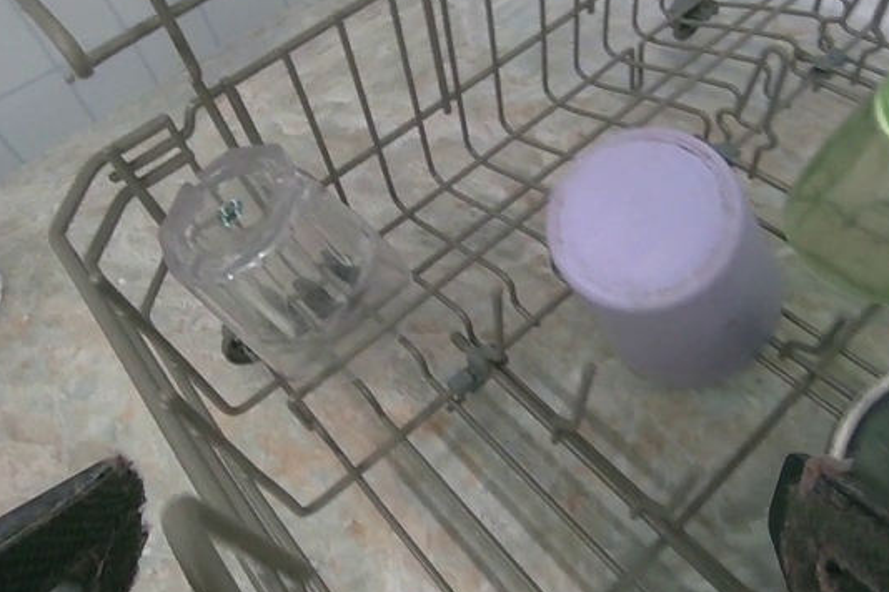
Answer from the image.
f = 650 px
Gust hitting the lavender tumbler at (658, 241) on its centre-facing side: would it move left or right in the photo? right
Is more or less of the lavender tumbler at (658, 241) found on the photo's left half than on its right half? less
